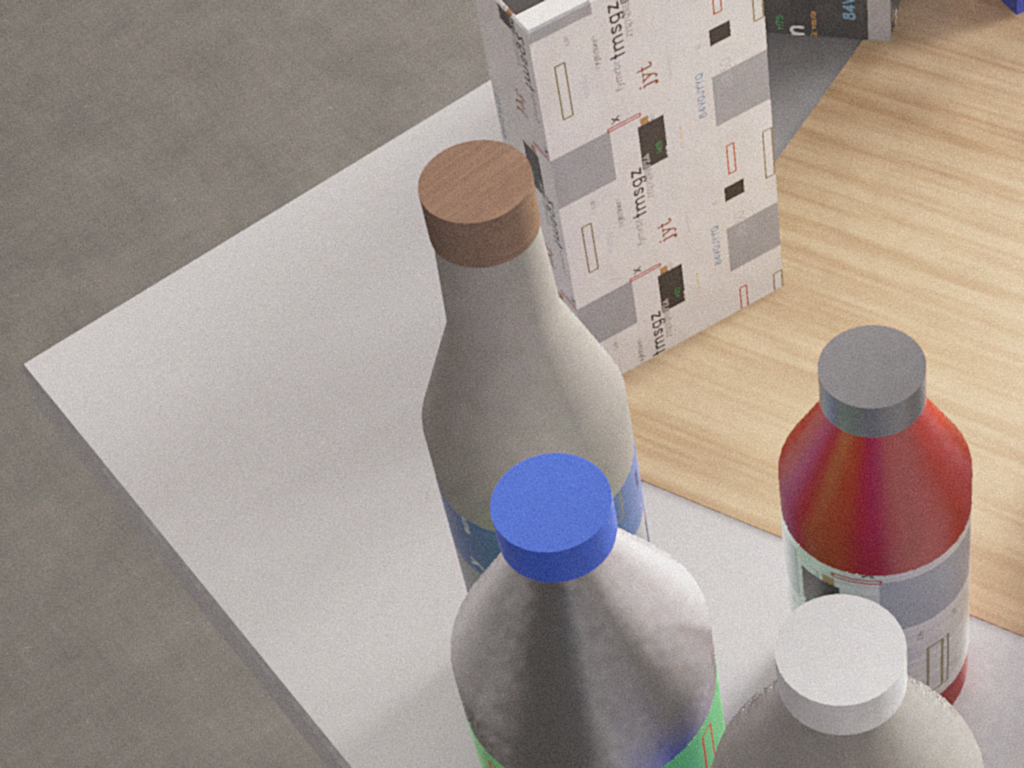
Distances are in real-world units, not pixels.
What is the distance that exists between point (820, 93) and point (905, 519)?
0.315 meters

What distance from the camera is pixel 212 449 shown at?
2.763 ft

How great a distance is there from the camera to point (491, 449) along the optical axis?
632mm

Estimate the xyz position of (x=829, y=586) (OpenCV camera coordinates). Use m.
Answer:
(0.094, 0.060, 0.670)

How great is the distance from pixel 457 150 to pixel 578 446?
3.75 inches

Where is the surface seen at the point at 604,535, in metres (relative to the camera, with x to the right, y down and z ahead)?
(0.022, 0.037, 0.550)

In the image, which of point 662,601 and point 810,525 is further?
point 810,525

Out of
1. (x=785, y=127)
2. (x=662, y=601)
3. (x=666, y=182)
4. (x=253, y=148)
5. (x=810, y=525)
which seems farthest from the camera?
(x=253, y=148)

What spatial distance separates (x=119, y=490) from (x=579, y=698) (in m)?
0.314

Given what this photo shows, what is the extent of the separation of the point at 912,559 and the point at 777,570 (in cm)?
12.4

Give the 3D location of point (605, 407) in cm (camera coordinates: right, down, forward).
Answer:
(2.6, 0.7, 64.0)

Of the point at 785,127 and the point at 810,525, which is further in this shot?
the point at 785,127

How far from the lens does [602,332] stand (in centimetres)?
81.3

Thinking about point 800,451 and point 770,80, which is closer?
point 800,451

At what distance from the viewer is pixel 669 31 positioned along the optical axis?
0.730 meters

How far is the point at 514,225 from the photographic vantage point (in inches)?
22.86

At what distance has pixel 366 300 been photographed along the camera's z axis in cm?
87.9

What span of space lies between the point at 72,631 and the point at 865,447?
1.079 metres

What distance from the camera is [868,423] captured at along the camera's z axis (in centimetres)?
62.4

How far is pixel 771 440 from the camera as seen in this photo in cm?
80.7

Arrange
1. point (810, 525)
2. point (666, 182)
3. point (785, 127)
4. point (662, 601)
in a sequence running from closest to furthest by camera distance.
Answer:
1. point (662, 601)
2. point (810, 525)
3. point (666, 182)
4. point (785, 127)

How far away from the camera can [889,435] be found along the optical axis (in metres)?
0.631

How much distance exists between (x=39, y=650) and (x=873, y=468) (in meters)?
1.082
